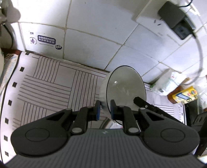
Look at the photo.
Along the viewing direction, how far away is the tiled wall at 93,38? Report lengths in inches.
9.0 in

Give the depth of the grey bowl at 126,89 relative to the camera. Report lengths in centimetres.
22.3 cm

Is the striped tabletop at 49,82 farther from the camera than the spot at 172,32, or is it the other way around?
The striped tabletop at 49,82

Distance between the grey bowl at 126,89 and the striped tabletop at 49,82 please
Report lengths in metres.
0.209 m

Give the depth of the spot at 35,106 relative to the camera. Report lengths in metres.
0.204 m

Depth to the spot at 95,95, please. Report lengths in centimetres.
28.6 cm

